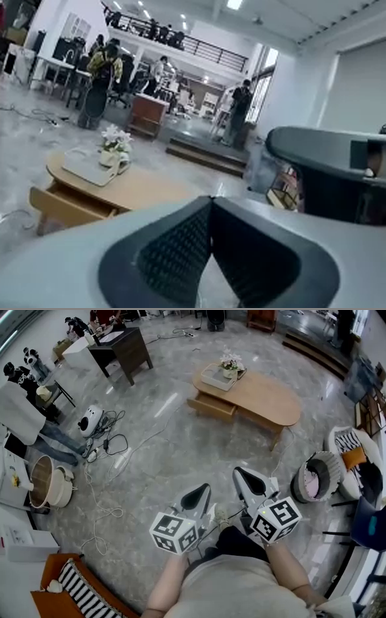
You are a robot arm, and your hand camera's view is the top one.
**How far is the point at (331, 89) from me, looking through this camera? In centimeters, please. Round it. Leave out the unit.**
262

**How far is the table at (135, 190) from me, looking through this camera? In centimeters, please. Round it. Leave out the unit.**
114

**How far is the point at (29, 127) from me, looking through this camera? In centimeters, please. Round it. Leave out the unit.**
218

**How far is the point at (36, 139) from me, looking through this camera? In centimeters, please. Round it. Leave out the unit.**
203

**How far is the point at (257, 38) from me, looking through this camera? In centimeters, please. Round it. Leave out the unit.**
342

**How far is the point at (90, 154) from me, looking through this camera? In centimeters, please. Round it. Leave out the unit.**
111

